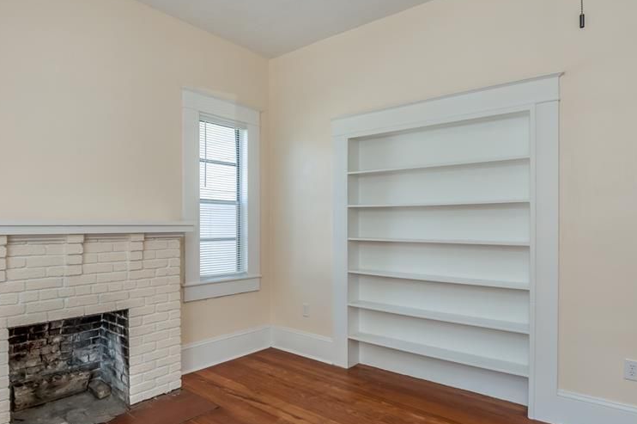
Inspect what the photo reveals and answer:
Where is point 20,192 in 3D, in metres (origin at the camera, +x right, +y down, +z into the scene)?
(-1.94, -0.13, 2.61)

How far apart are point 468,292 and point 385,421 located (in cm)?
120

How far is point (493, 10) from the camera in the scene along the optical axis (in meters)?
3.05

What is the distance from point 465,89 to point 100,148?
2.75 m

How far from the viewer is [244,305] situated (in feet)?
13.4

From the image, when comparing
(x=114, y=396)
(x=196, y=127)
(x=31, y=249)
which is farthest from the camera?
(x=196, y=127)

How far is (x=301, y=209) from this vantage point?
413cm

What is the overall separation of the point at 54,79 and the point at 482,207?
3226 millimetres

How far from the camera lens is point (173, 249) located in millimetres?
3193

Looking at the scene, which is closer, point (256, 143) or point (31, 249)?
point (31, 249)

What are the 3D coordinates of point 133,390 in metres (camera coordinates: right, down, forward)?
(-1.34, 1.29, 2.88)

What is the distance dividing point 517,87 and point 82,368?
12.4 feet

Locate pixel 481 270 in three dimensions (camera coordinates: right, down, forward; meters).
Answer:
(1.26, 0.46, 3.23)

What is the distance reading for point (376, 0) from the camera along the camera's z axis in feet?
10.9

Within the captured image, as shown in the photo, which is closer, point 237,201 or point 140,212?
point 140,212

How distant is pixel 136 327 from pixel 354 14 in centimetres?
304

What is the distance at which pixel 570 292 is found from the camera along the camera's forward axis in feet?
8.85

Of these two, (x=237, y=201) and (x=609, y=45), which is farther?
(x=237, y=201)

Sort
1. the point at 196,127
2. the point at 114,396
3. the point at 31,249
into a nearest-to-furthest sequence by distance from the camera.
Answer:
the point at 31,249 → the point at 114,396 → the point at 196,127

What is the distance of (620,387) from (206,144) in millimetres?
3562

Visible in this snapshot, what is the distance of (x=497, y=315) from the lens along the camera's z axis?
314cm

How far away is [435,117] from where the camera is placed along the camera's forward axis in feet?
10.7

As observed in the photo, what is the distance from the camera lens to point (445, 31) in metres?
3.27
